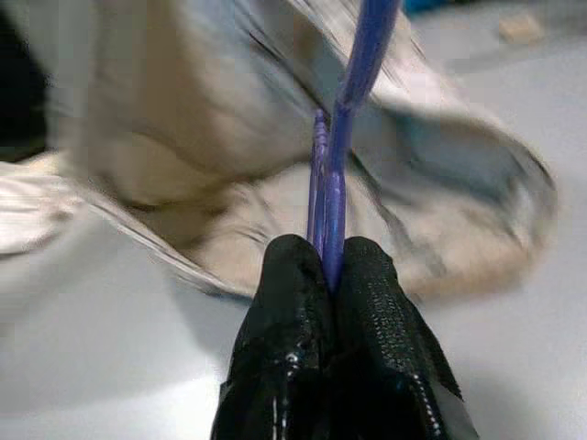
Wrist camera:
What is the distance between the camera and the point at (7, 253)? Measure in cm.
Answer:
42.6
distance camera the point at (490, 354)
Measure in cm.
Answer:
17.9
what depth is the point at (338, 160) at
Measure in cm.
Answer:
9.1
For this image, is the point at (507, 236) less than 36 centimetres away from the camera? Return a boolean.
Answer:
True
please estimate depth for the point at (342, 390)
Measure in cm.
Answer:
6.1
Tell me the distance from the viewpoint to the point at (336, 247). Measure in cm.
Answer:
8.3
